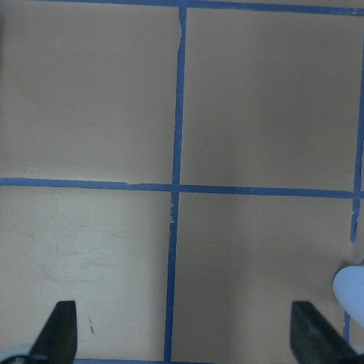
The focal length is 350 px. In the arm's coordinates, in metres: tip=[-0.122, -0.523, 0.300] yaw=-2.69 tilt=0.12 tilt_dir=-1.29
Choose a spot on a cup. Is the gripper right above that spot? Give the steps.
Cup: at (363, 292)
Spot straight below the gripper: (160, 227)
Gap right in the picture ≈ 0.224 m
Gap up in the picture ≈ -0.068 m
Picture right, in the arm's axes = (cos(yaw), sin(yaw)) = (cos(-2.69), sin(-2.69)) = (-0.900, -0.436)
Picture up, in the arm's axes = (-sin(yaw), cos(yaw)) = (0.436, -0.900)
Move = gap right × picture right + gap up × picture up = 0.224 × (-0.900, -0.436) + (-0.068) × (0.436, -0.900) = (-0.231, -0.036) m
Target = tip + move = (-0.122, -0.523) + (-0.231, -0.036) = (-0.353, -0.559) m
Length of the move = √((-0.231)² + (-0.036)²) = 0.234 m
Lined up (within 0.02 m)? 0.234 ≥ 0.02, so no
